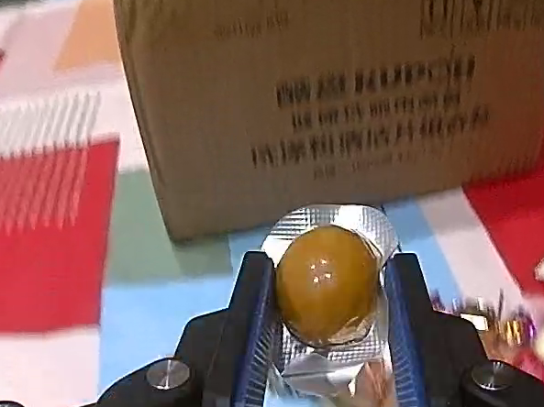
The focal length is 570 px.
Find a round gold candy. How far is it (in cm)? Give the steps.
Pixel: (327, 267)
Endpoints: (327, 225), (327, 344)
Apparent span = 344 - 225 = 119 px
Actual span ~ 2.6 cm
Distance = focal length * actual span / apparent span = 570 * 2.6 / 119 = 12.5 cm
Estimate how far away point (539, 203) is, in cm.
32.8
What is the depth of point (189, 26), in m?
0.233
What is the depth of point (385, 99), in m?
0.283
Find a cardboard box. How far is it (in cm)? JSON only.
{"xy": [353, 48], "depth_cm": 26.0}
